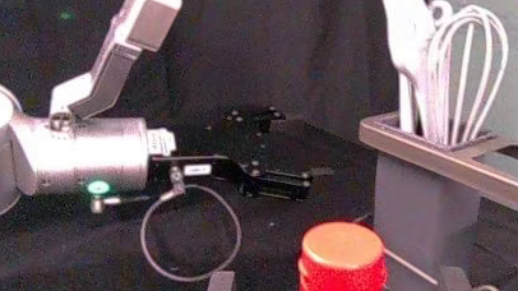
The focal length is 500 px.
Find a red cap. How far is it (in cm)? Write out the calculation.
Location: (342, 272)
Opposite edges: (297, 273), (387, 273)
Span in the image = 387 - 297 = 90 px
Physical span ≈ 3.1 cm
Distance = focal length × physical span / span in the image = 500 × 3.1 / 90 = 17.2 cm
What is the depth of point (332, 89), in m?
0.969
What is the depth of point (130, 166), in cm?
37.4
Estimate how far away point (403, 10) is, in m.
0.319
